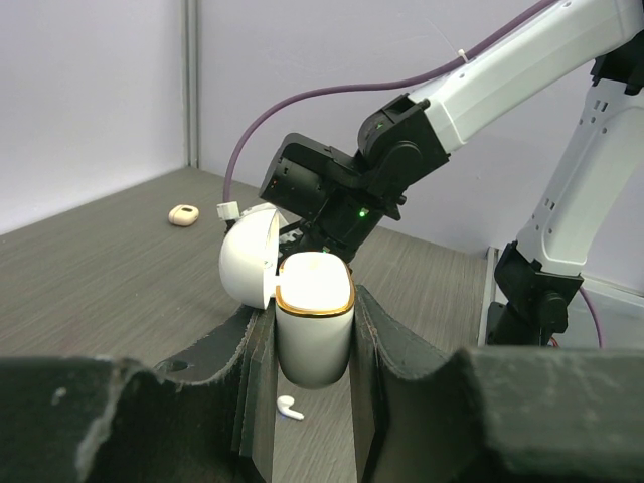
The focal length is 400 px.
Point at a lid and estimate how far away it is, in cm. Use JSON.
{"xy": [249, 256], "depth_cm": 10.1}
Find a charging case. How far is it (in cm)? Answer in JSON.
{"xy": [314, 289], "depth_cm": 11.0}
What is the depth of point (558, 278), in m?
0.43
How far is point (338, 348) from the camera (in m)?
0.11
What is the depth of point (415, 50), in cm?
70.3
